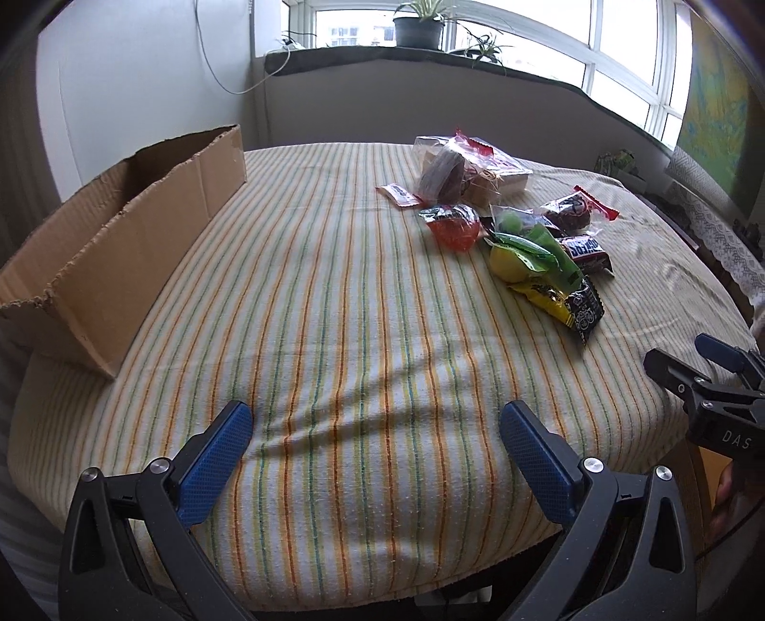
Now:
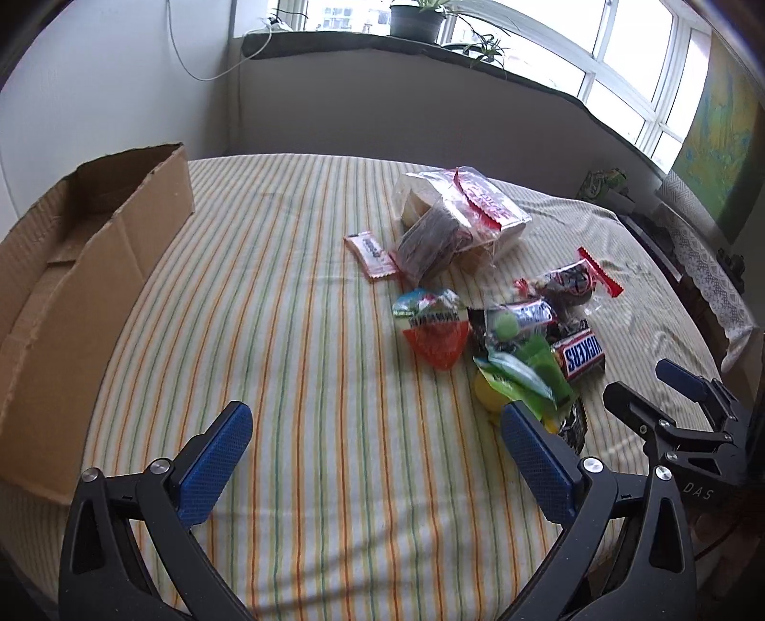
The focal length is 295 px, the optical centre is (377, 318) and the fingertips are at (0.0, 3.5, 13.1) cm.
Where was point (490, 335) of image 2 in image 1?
[498, 227]
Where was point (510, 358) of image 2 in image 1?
[516, 237]
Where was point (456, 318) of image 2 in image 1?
[468, 217]
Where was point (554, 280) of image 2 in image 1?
[554, 206]
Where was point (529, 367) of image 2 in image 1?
[533, 243]
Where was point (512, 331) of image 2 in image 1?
[516, 225]
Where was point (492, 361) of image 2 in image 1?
[500, 238]
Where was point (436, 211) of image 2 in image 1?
[444, 152]
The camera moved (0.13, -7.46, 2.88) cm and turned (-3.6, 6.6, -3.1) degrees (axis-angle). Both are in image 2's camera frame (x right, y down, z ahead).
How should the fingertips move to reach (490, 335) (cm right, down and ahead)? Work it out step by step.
Match in image 1: (498, 227)
Lens distortion: too large to triangulate
Depth by eye ≈ 14.6 cm
Right of the camera ≈ 5.9 cm
Down from the camera ≈ 0.9 cm
Offset = (right, down, depth) - fingertips = (5.9, 0.9, 14.6) - (0.0, 3.5, 13.1) = (5.9, -2.6, 1.5) cm
Is that point where the fingertips would close? no
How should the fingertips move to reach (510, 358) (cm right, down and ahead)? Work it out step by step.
Match in image 1: (516, 237)
Lens distortion: too large to triangulate
Depth by eye ≈ 13.4 cm
Right of the camera ≈ 6.6 cm
Down from the camera ≈ 2.0 cm
Offset = (right, down, depth) - fingertips = (6.6, 2.0, 13.4) - (0.0, 3.5, 13.1) = (6.6, -1.5, 0.3) cm
Is that point where the fingertips would close? no
